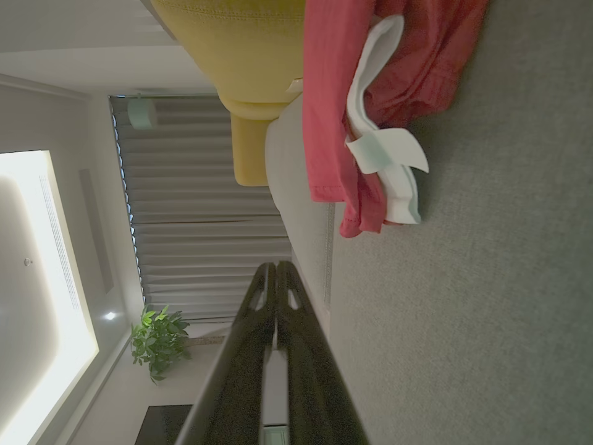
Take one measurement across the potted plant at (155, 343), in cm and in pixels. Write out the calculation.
Real span ≈ 74.2 cm
Edges: (134, 360), (184, 321)
Apparent span = √((184 - 134)² + (360 - 321)²) = 63 px
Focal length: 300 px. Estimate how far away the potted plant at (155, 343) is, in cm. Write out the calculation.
Depth = focal length × real span / apparent span = 300 × 74.2 / 63 = 353.3 cm
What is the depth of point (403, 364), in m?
0.224
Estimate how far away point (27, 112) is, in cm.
253.3
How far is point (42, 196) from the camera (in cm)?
289.7
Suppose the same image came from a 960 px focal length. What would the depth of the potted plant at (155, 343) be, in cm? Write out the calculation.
Depth = focal length × real span / apparent span = 960 × 74.2 / 63 = 1130.7 cm
